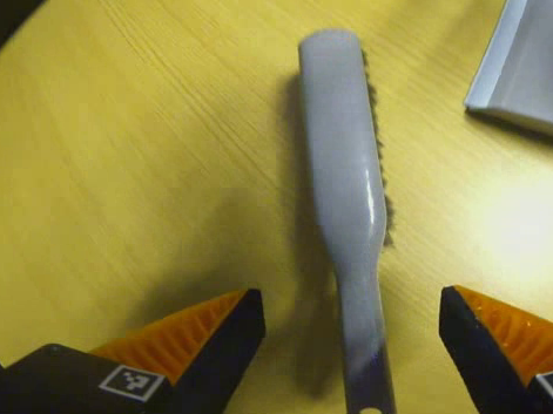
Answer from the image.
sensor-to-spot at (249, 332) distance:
15.2 centimeters
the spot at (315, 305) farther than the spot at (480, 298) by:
9.5 centimeters
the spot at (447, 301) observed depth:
13.8 centimeters
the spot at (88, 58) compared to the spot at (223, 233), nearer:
the spot at (223, 233)
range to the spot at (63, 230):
27.8 centimeters
